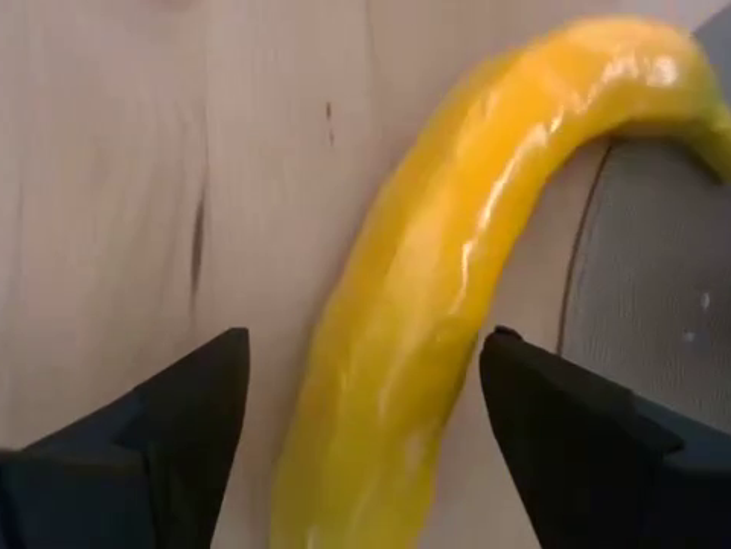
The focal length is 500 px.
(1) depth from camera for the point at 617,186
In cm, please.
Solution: Maybe 16.1 centimetres.
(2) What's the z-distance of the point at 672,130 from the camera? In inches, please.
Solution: The depth is 6.1 inches.
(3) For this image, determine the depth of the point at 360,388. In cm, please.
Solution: Its depth is about 9.9 centimetres.
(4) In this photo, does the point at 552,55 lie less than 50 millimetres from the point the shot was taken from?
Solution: No.
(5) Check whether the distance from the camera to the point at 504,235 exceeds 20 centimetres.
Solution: No.
